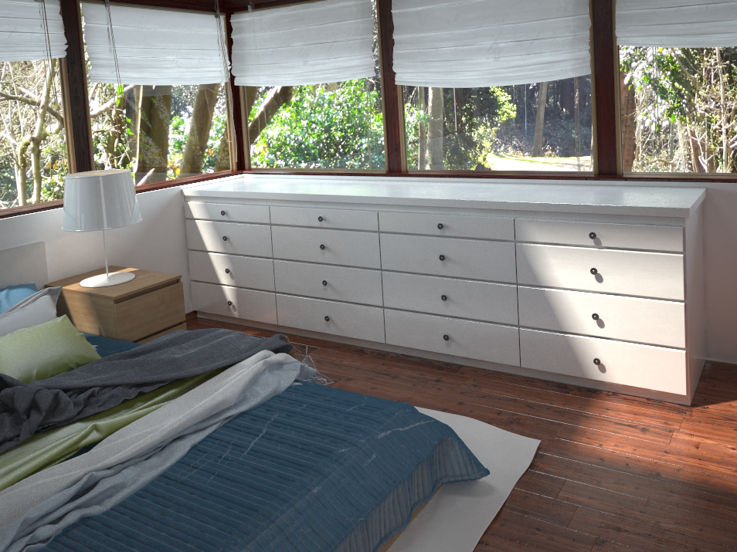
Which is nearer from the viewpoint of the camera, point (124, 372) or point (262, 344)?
point (124, 372)

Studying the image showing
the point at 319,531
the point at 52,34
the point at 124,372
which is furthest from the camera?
the point at 52,34

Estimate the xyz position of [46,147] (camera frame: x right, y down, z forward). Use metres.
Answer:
(-1.83, -0.72, 3.80)

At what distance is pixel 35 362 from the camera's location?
2.89 m

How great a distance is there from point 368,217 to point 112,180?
4.46 ft

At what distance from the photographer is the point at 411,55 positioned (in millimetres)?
3985

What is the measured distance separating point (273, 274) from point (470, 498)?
81.5 inches

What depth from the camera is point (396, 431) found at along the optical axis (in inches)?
97.0

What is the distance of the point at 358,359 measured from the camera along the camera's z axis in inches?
151

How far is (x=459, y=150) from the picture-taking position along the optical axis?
4091 mm

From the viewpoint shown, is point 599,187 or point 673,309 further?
point 599,187

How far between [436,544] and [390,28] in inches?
118

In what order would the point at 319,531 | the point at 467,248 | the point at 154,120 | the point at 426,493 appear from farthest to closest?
the point at 154,120
the point at 467,248
the point at 426,493
the point at 319,531

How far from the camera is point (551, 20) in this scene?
3494mm

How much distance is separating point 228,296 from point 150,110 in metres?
1.32

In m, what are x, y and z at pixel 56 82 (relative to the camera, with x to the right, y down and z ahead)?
(-1.80, -1.10, 3.78)

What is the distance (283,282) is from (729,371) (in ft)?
7.97

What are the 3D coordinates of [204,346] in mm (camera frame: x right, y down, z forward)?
(-668, 277, 2861)

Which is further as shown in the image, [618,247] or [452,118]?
[452,118]

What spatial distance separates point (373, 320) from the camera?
3871 mm

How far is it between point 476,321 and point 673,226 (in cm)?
108

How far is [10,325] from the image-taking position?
9.94 feet

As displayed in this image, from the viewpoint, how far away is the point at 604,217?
120 inches
